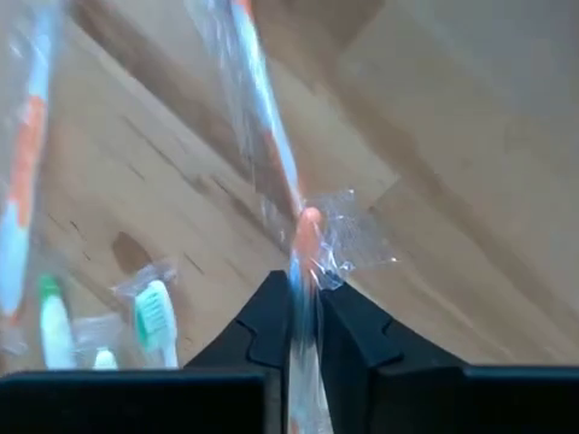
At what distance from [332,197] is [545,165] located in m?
0.079

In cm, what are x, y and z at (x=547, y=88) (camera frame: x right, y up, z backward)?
(9.1, 4.6, -14.3)

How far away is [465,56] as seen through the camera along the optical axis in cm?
14.3

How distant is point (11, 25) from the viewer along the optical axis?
6.28 inches

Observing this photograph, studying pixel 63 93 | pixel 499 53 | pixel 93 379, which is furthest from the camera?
pixel 63 93

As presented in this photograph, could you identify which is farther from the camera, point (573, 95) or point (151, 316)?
point (151, 316)

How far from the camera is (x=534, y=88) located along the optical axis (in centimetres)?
14.3

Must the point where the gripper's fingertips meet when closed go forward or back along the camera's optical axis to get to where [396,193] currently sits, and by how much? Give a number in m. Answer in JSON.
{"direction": "forward", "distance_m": 0.047}

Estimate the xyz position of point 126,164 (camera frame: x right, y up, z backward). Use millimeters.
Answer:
(-72, 23, -167)

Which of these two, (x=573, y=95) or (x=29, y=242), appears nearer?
(x=573, y=95)

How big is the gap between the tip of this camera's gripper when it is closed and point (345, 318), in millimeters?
35

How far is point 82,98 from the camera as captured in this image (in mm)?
163

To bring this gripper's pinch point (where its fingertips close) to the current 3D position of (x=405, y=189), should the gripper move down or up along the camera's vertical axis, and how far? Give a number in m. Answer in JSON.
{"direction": "up", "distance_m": 0.029}

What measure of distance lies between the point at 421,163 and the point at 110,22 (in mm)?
137

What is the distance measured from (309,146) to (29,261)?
14.7 centimetres

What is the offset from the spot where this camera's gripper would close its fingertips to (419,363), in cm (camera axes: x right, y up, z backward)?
(1.5, -0.4, 5.0)

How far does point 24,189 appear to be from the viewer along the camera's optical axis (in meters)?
0.175

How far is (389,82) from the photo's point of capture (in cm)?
14.8

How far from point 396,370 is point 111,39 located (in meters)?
0.164

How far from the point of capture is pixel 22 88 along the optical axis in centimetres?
16.5

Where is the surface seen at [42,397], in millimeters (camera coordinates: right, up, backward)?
(-22, -16, -33)

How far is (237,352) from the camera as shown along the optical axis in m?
0.061

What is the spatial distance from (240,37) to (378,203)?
8.4 centimetres

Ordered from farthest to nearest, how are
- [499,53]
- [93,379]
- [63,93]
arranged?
1. [63,93]
2. [499,53]
3. [93,379]

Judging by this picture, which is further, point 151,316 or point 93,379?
point 151,316

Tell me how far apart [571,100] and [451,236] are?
0.205 feet

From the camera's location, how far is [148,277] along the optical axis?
0.582 feet
